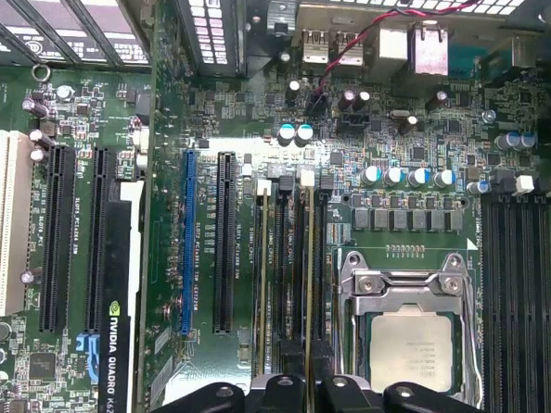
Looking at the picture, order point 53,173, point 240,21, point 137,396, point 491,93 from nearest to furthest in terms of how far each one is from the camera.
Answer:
point 137,396 < point 240,21 < point 53,173 < point 491,93

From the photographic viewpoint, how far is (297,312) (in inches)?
7.04

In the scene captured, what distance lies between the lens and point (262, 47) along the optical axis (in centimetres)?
19.2

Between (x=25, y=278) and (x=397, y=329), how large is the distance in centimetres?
18.1

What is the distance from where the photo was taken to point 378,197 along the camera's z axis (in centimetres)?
19.6

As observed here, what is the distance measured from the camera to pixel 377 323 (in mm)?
184

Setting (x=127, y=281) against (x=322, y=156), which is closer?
(x=127, y=281)

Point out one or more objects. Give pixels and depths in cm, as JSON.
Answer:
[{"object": "motherboard", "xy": [413, 156], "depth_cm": 20.1}, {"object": "silver processor", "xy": [412, 353], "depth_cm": 18.3}]

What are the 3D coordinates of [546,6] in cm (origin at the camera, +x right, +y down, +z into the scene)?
(12.0, -8.9, 16.2)

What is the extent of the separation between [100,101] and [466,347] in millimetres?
230

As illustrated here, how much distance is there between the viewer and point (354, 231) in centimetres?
19.4

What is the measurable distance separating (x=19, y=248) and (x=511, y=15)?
25.6 cm

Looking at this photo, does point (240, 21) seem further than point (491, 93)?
No

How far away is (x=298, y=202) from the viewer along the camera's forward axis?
18.8cm

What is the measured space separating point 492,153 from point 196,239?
0.557 ft

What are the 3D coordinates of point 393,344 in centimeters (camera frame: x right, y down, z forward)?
(6.0, 7.0, 18.3)

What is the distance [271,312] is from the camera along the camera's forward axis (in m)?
0.183

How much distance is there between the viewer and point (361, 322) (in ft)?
0.607
